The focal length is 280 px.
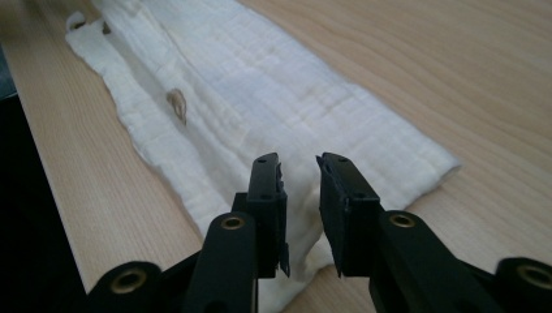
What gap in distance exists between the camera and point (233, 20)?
0.247 m

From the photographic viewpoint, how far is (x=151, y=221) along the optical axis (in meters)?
0.155

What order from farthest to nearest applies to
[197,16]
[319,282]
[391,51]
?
[197,16]
[391,51]
[319,282]

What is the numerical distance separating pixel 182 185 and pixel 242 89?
0.080 m

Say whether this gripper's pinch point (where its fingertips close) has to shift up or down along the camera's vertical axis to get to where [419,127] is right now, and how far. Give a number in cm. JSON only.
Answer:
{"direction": "up", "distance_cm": 2.4}

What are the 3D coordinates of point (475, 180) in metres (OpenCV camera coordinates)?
(0.109, 0.013, 0.153)

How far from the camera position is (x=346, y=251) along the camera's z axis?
7.3 cm

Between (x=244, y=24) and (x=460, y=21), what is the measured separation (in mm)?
177

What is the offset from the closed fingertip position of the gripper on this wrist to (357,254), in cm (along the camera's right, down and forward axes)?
(1.3, 1.9, -3.9)

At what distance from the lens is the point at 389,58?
0.209m

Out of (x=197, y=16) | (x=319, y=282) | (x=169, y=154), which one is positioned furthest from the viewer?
(x=197, y=16)

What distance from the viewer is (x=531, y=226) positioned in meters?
0.137

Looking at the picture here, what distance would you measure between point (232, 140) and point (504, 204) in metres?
0.150

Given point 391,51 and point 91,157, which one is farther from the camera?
point 391,51

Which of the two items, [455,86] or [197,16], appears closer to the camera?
[455,86]

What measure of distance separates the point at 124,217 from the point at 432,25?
26.1 centimetres

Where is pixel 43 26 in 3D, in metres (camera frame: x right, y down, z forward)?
(-0.226, -0.126, 0.274)

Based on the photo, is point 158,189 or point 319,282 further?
point 158,189

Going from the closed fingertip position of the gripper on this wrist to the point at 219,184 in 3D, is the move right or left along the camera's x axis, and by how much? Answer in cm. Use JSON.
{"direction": "left", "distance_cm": 4.1}

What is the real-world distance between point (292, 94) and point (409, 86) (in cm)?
8.0

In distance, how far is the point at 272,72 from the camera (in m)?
0.210

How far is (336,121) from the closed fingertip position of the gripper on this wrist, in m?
0.080

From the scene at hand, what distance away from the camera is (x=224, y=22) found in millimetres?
246

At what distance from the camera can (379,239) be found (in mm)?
68

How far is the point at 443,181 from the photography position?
153mm

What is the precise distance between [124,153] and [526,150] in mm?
241

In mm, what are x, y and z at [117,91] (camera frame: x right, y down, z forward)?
(-120, -49, 214)
